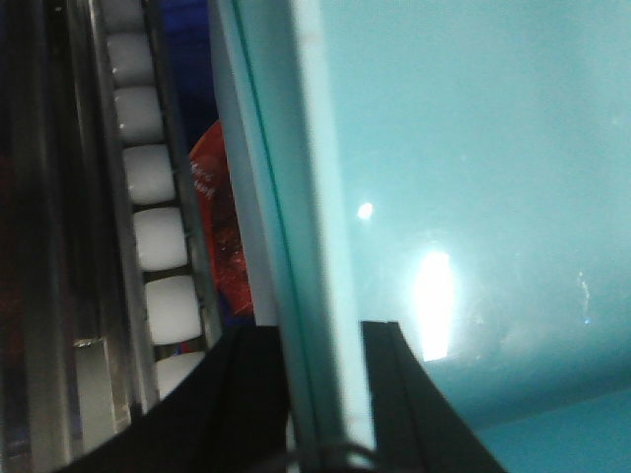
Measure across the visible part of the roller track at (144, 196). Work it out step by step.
Real size ≈ 4.0 cm
Edges: (114, 202), (192, 187)
Apparent size = √((192 - 114)² + (202 - 187)²) = 79 px
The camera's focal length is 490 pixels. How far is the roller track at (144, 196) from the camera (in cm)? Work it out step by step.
Distance from the camera = focal length × real size / apparent size = 490 × 4.0 / 79 = 24.8 cm
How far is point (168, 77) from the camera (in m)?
0.29
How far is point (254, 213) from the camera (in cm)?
11.5
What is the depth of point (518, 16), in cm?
20.1
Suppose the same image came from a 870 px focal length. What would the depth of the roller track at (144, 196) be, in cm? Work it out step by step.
Distance from the camera = focal length × real size / apparent size = 870 × 4.0 / 79 = 44.1 cm
